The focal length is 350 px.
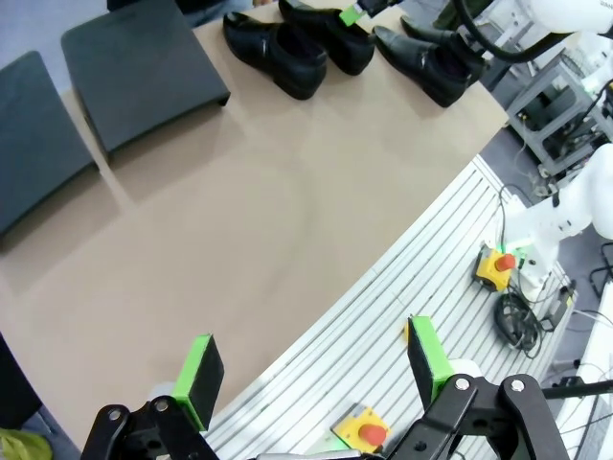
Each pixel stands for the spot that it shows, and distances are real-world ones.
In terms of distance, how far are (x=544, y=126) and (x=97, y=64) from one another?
8.953ft

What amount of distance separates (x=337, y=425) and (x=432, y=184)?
0.492 m

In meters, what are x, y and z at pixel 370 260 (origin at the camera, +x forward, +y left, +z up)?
(0.562, -0.099, -0.039)

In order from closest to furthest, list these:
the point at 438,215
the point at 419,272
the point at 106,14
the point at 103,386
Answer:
the point at 103,386, the point at 106,14, the point at 419,272, the point at 438,215

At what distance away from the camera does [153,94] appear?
0.463 m

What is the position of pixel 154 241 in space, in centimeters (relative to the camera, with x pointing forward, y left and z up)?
(46.9, 22.3, -0.9)

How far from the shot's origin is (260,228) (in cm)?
52.4

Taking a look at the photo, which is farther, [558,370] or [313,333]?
[558,370]

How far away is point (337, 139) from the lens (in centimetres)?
62.2

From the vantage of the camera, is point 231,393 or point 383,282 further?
point 383,282

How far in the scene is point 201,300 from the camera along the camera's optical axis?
464 millimetres

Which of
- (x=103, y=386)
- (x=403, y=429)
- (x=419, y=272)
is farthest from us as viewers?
(x=419, y=272)

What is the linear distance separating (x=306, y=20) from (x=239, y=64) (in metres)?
0.184

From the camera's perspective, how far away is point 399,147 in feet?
2.174

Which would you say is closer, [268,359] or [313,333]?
[268,359]

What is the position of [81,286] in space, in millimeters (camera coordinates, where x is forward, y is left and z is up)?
(416, 321, -71)

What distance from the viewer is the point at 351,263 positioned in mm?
550

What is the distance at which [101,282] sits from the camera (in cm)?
42.7

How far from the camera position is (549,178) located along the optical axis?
2280 millimetres

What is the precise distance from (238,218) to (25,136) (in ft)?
1.177

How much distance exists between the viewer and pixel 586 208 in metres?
0.605

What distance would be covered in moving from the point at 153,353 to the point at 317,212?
32.9cm

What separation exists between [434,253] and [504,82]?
2.568 meters
